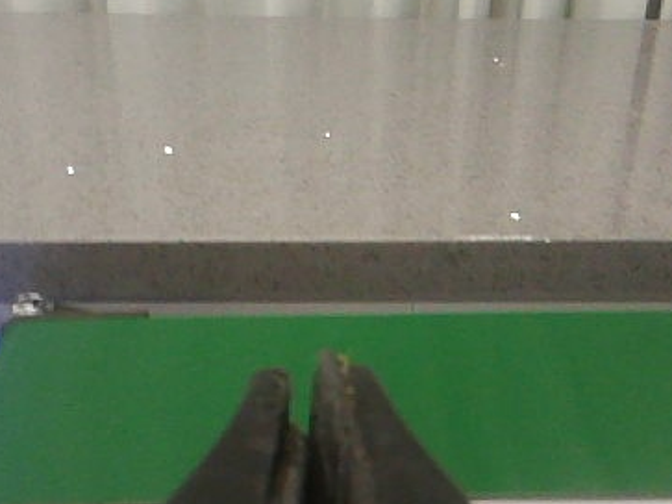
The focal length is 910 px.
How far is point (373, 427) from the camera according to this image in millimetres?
102

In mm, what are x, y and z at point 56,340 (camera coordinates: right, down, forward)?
(-146, 46, 473)

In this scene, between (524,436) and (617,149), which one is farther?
(617,149)

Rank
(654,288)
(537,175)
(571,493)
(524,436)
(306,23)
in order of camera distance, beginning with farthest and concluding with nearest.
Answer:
1. (306,23)
2. (537,175)
3. (654,288)
4. (524,436)
5. (571,493)

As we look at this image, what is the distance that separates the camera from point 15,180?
0.608 meters

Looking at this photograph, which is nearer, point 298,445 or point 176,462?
point 298,445

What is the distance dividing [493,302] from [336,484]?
0.474 m

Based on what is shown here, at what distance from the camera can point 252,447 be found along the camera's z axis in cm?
9.8

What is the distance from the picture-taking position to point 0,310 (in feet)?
1.790

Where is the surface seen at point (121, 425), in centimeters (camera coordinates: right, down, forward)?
(-9.8, 7.9, 41.4)

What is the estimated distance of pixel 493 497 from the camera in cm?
37.9

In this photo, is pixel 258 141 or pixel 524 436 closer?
pixel 524 436

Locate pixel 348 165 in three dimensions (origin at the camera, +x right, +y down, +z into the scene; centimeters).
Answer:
(0.9, -6.2, 65.3)

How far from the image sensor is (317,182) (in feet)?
2.038

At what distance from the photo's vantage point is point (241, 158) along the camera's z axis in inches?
26.07

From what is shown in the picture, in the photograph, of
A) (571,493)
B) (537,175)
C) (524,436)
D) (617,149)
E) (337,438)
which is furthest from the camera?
(617,149)

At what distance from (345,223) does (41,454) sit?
239 millimetres

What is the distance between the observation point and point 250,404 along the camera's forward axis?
11.1cm

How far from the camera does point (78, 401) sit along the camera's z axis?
0.428 metres

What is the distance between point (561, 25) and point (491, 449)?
85.1 centimetres

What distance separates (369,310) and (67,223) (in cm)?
19.2

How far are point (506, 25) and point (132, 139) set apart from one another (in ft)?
1.995

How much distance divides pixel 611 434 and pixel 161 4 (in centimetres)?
86.7
